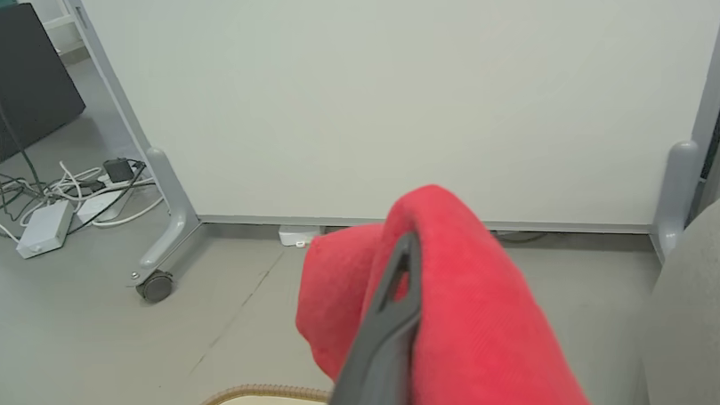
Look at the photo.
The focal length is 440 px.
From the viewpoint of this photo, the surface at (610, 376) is 0.57 metres away.
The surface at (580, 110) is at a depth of 0.62 metres.
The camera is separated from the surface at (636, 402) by 0.53 metres.
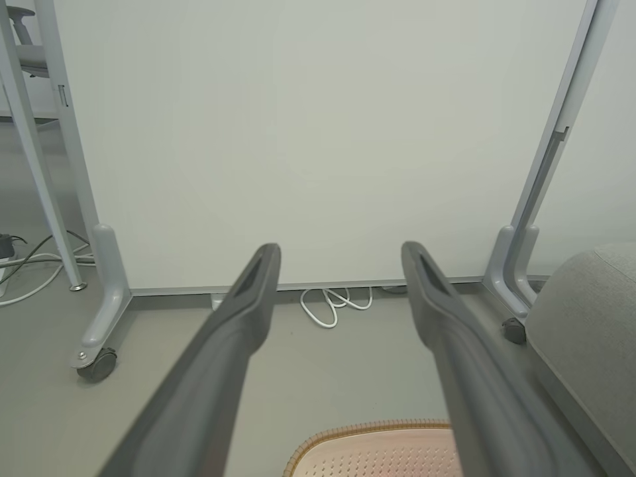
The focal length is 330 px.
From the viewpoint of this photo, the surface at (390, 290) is 0.94 metres away.
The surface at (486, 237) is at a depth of 0.83 metres.
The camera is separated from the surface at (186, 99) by 0.60 metres.
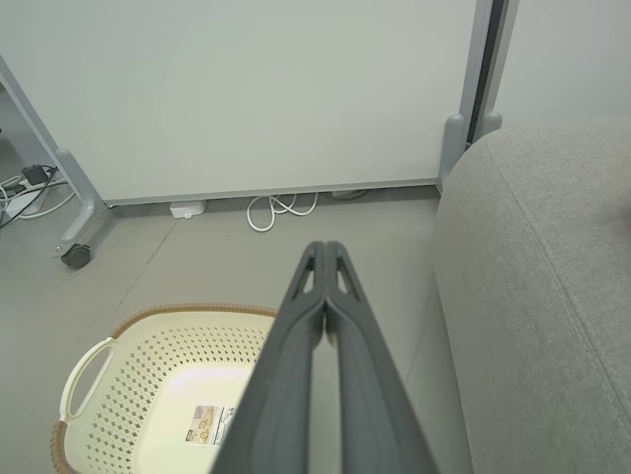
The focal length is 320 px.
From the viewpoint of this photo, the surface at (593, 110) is 0.65 metres away.
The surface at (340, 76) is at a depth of 0.65 metres.
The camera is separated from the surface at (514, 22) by 0.56 metres.
